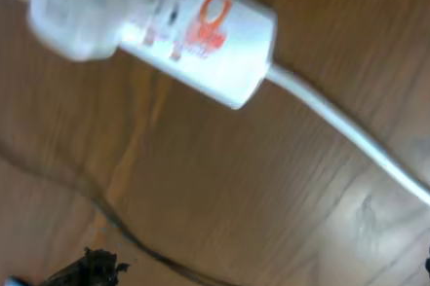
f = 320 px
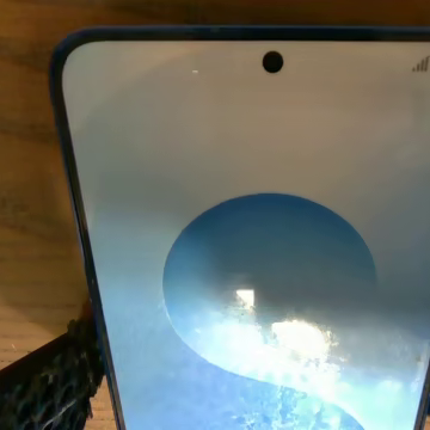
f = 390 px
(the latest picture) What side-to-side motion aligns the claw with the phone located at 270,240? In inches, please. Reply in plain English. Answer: 0.1 inches right to line up with the phone located at 270,240.
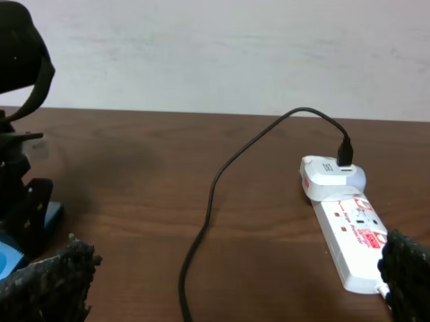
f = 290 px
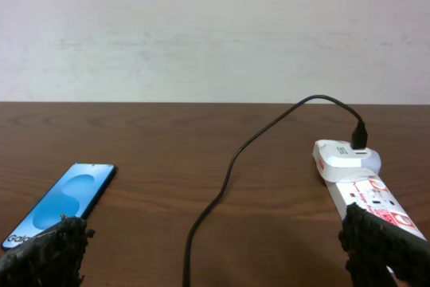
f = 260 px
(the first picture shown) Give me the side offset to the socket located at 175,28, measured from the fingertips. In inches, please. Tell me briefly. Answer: Around 2.2 inches left.
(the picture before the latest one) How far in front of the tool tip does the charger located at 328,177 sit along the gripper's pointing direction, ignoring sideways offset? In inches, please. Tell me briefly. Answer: Around 8.7 inches forward.
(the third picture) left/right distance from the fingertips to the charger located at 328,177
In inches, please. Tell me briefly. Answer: Looks like 4.4 inches right.
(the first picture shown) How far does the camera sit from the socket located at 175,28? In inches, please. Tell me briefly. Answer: Roughly 8.2 inches from the viewpoint.
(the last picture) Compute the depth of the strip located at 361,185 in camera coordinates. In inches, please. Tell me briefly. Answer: Roughly 12.1 inches.
